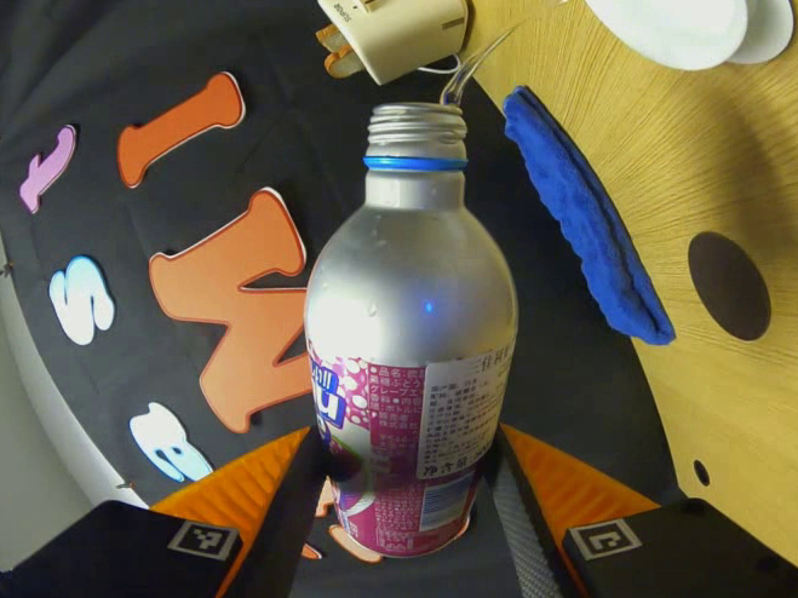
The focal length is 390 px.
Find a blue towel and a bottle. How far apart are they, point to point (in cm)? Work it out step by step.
Blue towel: pixel (574, 197), depth ~ 37.8 cm
Bottle: pixel (413, 297), depth ~ 8.8 cm
Difference across the image ~ 21.0 cm
Depth difference = 37.8 - 8.8 = 29.0 cm
Straight-line distance = sqrt(difference across the image**2 + depth difference**2) = sqrt(21.0**2 + 29.0**2) = 35.8 cm
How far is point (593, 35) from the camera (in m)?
0.208
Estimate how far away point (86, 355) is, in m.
0.681
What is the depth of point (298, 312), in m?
0.573
